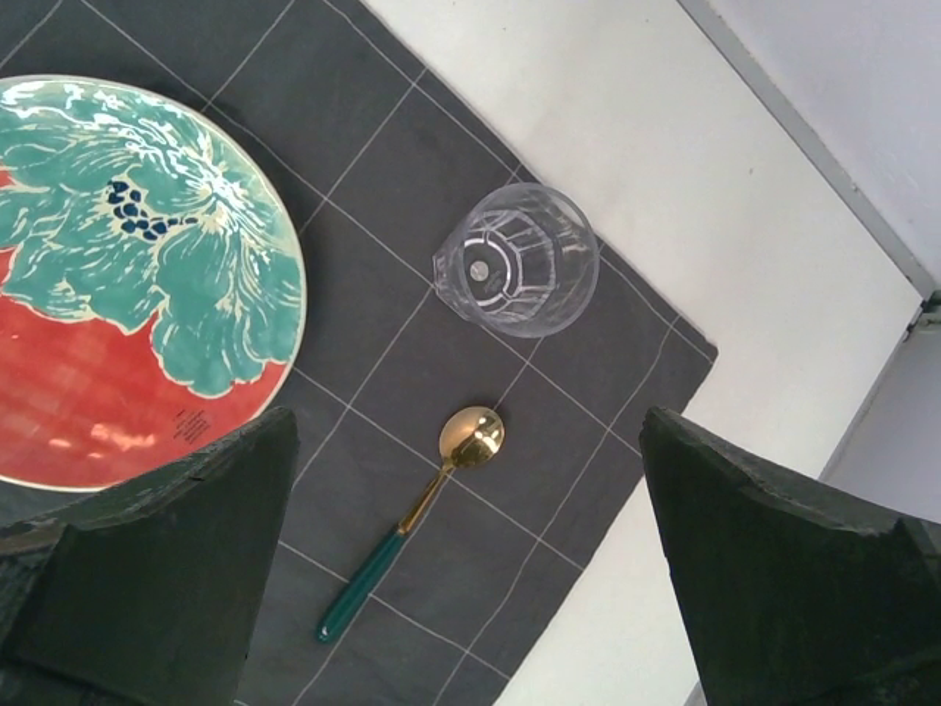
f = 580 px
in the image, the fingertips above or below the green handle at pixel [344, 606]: above
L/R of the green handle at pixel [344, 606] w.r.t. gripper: left
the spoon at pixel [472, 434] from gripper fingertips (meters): 0.229
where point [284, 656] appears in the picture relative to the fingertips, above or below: below
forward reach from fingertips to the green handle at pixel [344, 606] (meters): 0.024
